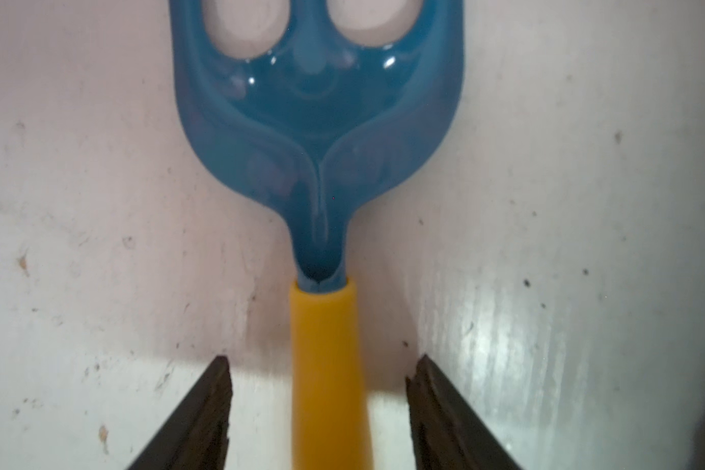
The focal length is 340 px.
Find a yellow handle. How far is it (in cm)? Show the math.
Position in the image: (329, 423)
Opposite edges: (292, 390), (364, 387)
Apparent size = √((364 - 292)² + (390 - 387)²) = 72 px
True size ≈ 1.8 cm
Depth = focal length · true size / apparent size = 340 · 1.8 / 72 = 8.5 cm
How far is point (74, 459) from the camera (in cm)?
12.2
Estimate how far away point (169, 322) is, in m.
0.107
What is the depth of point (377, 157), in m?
0.083
